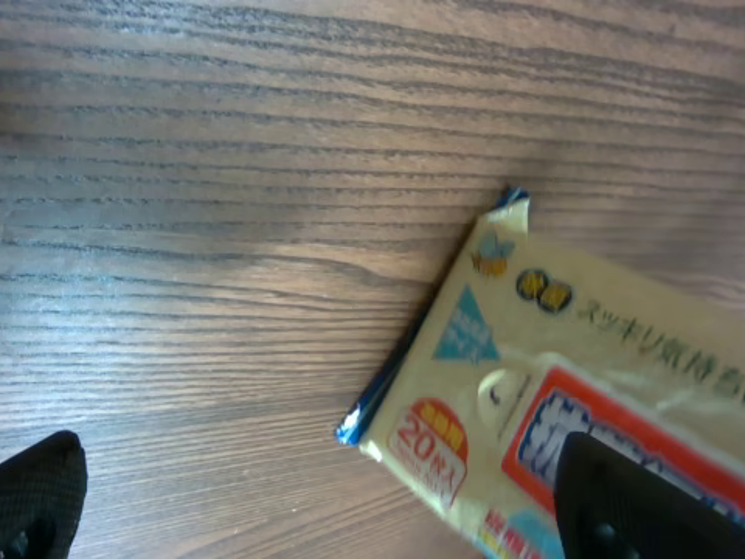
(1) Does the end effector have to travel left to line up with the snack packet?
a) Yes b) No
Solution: b
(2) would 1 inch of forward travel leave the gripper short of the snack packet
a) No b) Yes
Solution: b
